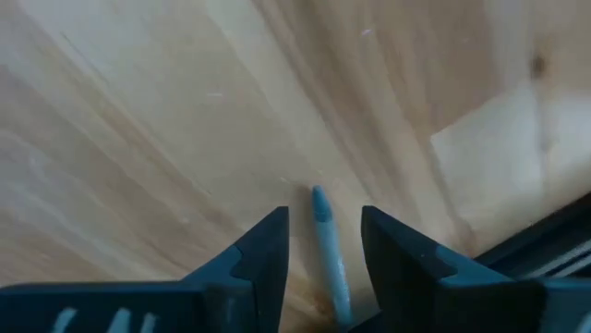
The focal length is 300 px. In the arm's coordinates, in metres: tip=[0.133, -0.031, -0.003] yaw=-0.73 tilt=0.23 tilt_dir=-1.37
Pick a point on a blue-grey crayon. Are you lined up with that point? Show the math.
Blue-grey crayon: pixel (325, 235)
Spot straight below the gripper: (321, 197)
Gap right in the picture ≈ 0.003 m
Gap up in the picture ≈ -0.020 m
Picture right, in the arm's axes = (cos(yaw), sin(yaw)) = (cos(-0.73), sin(-0.73)) = (0.745, -0.667)
Picture up, in the arm's axes = (-sin(yaw), cos(yaw)) = (0.667, 0.745)
Move = gap right · picture right + gap up · picture up = 0.003 · (0.745, -0.667) + (-0.020) · (0.667, 0.745) = (-0.011, -0.017) m
Goal = tip + move = (0.133, -0.031) + (-0.011, -0.017) = (0.122, -0.048) m
Length of the move = √((-0.011)² + (-0.017)²) = 0.02025 m
Lined up (within 0.02 m)? 0.02025 ≥ 0.02, so no
